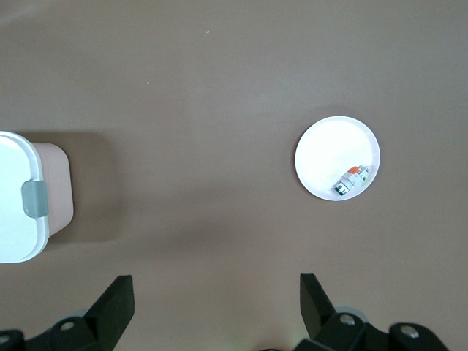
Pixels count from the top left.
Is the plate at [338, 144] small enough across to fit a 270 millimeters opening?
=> Yes.
